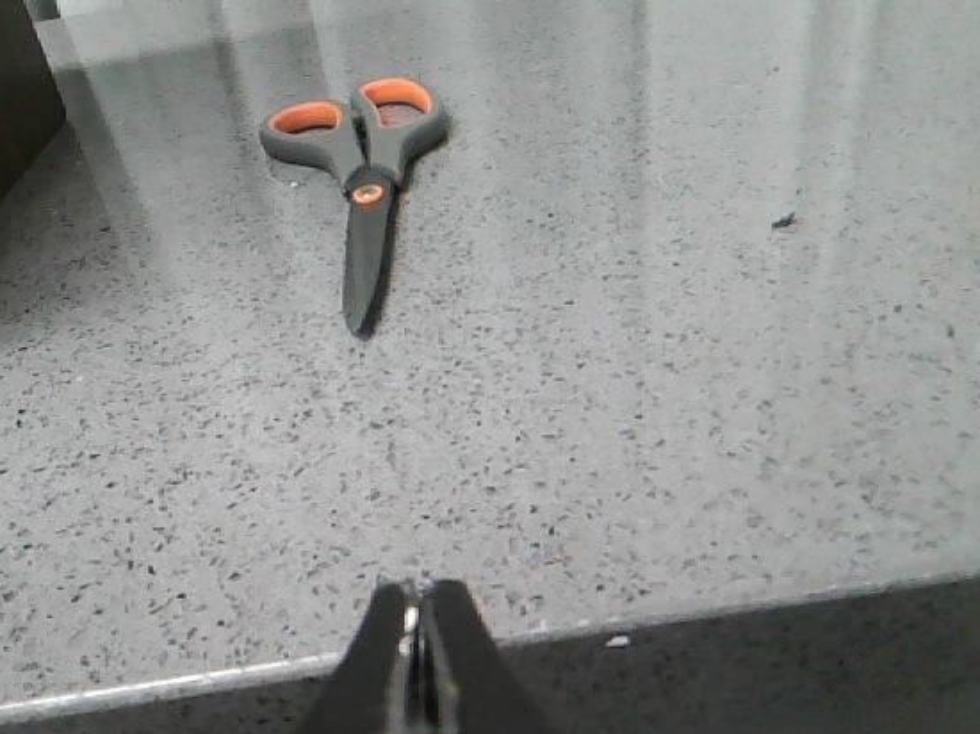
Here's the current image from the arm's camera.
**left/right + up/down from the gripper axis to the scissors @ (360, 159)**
The sideways and vertical offset from the gripper's axis to the scissors @ (360, 159) is 1.9 cm left and 4.2 cm up.

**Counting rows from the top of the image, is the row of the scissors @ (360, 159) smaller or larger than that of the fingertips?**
The row number is smaller for the scissors @ (360, 159).

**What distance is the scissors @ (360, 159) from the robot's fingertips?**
The distance separating the scissors @ (360, 159) from the fingertips is 25.9 cm.

